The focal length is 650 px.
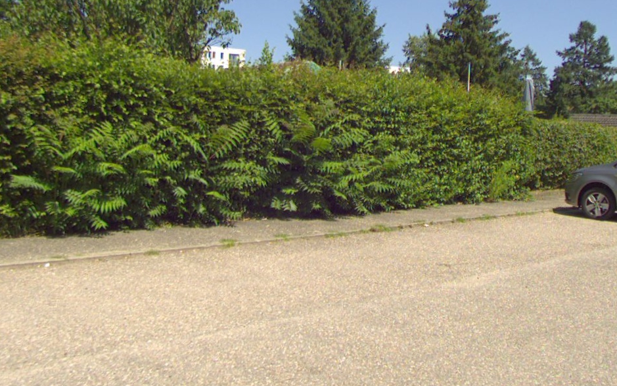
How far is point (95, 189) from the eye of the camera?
25.4 ft

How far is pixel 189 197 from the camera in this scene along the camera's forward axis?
925 centimetres

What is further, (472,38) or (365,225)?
(472,38)

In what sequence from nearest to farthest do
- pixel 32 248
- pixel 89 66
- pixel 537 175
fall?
pixel 32 248, pixel 89 66, pixel 537 175

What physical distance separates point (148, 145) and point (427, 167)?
5948 mm

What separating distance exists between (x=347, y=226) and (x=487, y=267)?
104 inches

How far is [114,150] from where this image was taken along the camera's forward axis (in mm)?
8344

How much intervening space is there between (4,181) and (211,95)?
10.4 ft

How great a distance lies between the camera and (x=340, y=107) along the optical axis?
416 inches

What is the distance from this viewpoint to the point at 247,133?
10006 mm

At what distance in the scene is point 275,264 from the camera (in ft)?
23.4

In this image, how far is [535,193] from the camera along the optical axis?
15596 millimetres

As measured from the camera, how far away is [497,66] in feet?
139

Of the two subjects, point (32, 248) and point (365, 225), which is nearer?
point (32, 248)

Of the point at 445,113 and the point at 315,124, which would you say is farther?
the point at 445,113

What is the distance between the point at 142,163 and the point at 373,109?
4656 millimetres

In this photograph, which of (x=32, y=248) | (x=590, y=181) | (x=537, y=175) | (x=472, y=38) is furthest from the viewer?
(x=472, y=38)

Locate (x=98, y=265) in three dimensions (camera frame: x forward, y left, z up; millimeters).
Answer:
(6512, 2108, -700)

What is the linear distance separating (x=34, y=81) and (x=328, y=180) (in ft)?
15.4

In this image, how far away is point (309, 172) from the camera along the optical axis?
10.7 metres

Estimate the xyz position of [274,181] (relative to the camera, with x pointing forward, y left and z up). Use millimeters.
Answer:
(10421, 539, 175)

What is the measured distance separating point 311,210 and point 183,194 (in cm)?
258

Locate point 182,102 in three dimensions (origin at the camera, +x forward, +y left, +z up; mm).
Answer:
(9171, 1800, 1237)
